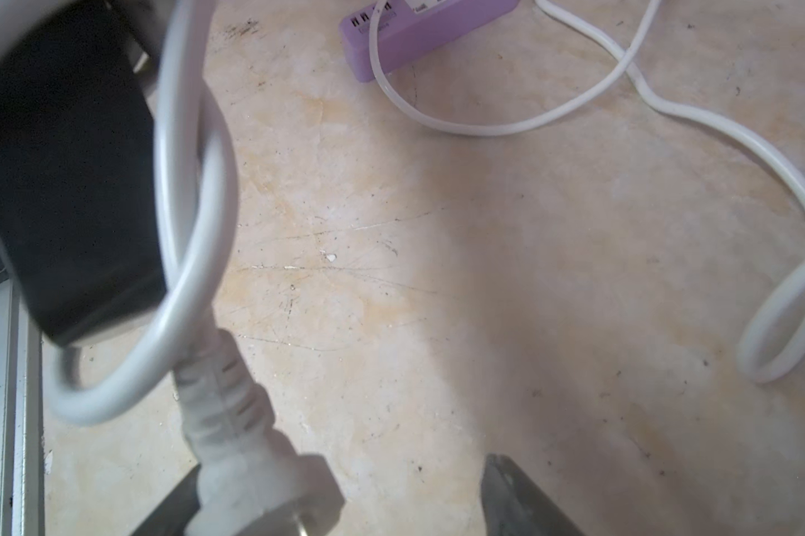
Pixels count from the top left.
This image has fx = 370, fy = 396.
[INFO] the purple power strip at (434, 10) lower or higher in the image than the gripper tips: higher
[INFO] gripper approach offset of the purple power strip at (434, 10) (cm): 32
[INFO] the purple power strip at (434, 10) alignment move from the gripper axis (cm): right by 7; up by 14
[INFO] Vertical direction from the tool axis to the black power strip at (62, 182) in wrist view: up
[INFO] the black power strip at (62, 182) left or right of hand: left
